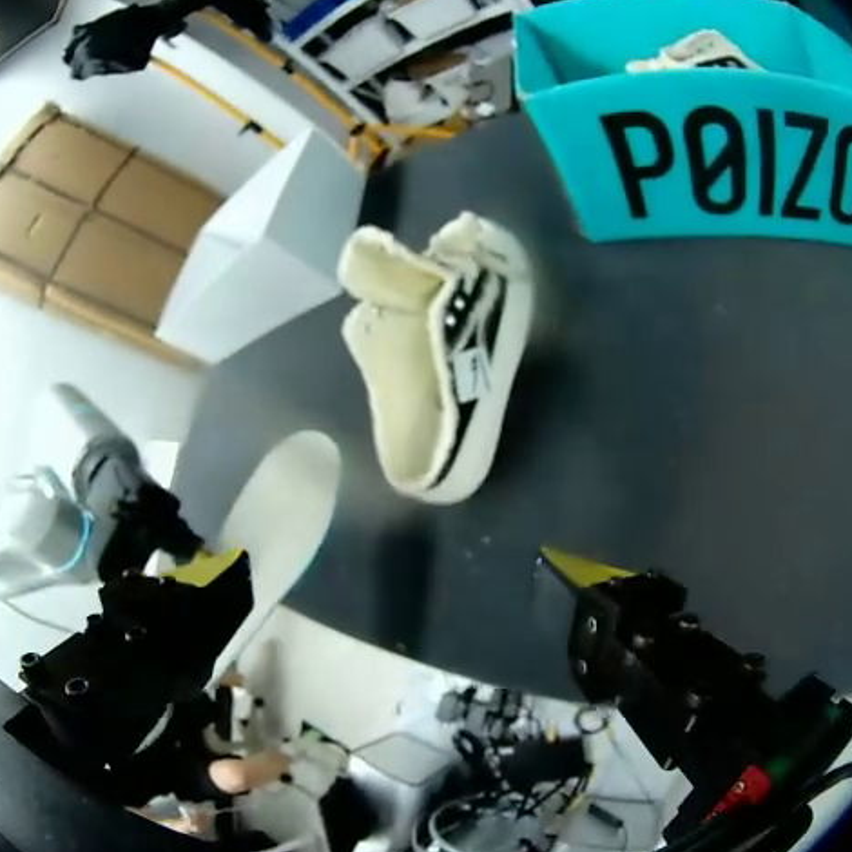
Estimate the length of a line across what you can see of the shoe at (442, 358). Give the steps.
Actual span ≈ 13.0 cm
Endpoints: (356, 364), (520, 354)
Span in pixels = √((520 - 356)² + (364 - 354)²) = 164 px
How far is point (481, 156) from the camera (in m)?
0.418
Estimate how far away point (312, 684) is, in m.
1.205
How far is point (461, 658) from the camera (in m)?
0.249
